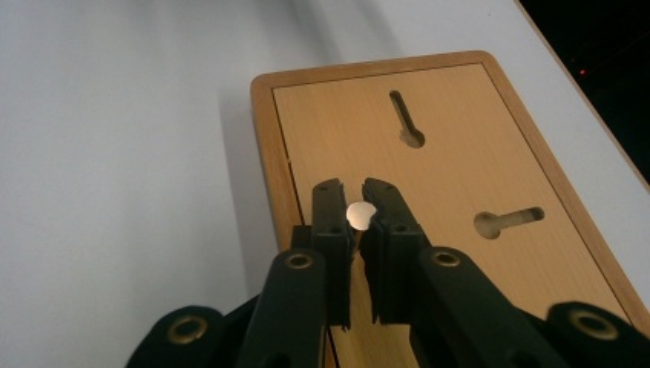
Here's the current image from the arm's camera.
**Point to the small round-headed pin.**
361,215

